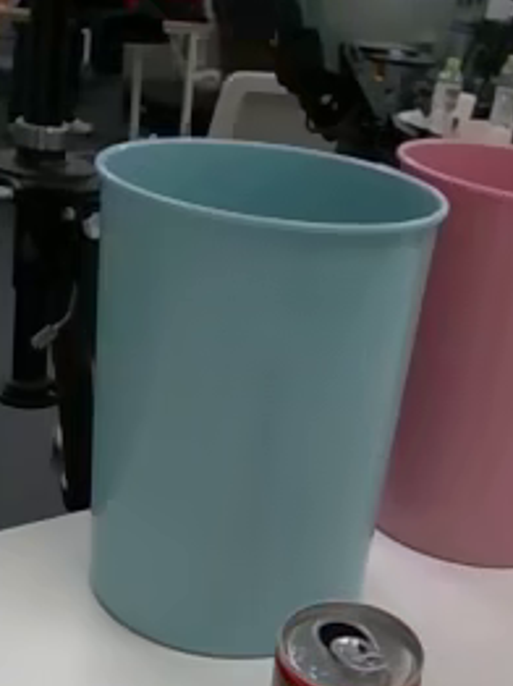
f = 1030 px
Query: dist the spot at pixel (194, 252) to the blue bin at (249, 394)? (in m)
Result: approx. 0.065 m
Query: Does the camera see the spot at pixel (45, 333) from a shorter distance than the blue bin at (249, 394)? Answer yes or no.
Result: no
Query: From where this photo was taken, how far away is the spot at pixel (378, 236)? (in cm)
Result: approx. 42.6 cm
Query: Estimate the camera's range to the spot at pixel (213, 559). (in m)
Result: approx. 0.476 m
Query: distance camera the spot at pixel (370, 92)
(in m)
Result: approx. 0.854 m
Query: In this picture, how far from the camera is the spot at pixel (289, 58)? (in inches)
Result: approx. 31.7 in
